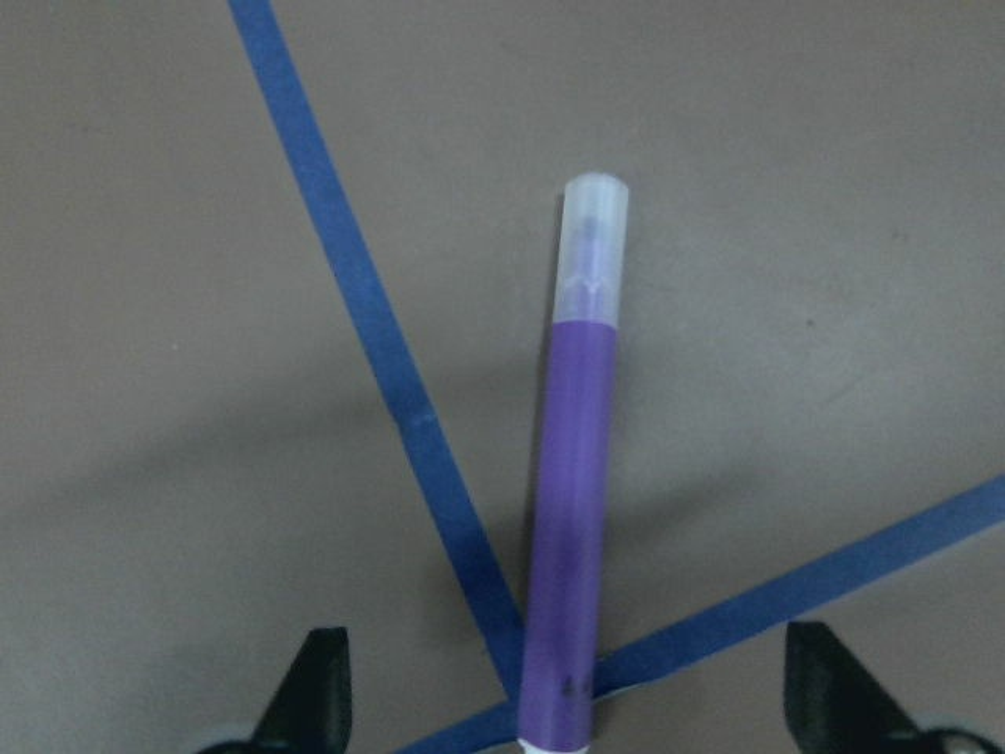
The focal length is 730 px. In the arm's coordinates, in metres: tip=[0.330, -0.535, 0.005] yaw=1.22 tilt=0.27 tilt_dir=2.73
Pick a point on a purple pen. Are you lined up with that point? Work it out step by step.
Purple pen: at (556, 690)
Where the gripper would land: (563, 641)
Error right in the image ≈ -0.003 m
Error up in the image ≈ -0.010 m
Image right, in the arm's axes = (cos(yaw), sin(yaw)) = (cos(1.22), sin(1.22)) = (0.344, 0.939)
Image up, in the arm's axes = (-sin(yaw), cos(yaw)) = (-0.939, 0.344)
Move = error right · image right + error up · image up = -0.003 · (0.344, 0.939) + (-0.010) · (-0.939, 0.344) = (0.008, -0.006) m
Target = tip + move = (0.330, -0.535) + (0.008, -0.006) = (0.338, -0.541) m
Length of the move = √(0.008² + (-0.006)²) = 0.010 m
Lined up (within 0.02 m)? 0.010 < 0.02, so yes
